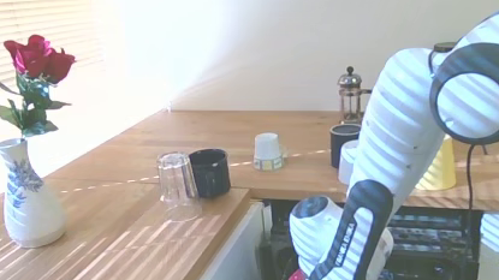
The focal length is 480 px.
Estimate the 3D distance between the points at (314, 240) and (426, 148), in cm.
26.9
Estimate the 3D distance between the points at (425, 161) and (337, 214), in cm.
20.8
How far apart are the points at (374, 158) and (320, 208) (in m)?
0.179
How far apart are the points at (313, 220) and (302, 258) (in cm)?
9.2
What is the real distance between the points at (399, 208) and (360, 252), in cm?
9.6
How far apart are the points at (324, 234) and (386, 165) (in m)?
0.210
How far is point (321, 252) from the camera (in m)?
0.838
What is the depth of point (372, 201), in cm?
67.5
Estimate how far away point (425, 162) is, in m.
0.666
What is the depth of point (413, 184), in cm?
66.7
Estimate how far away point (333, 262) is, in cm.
75.8
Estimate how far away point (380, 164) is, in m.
0.670
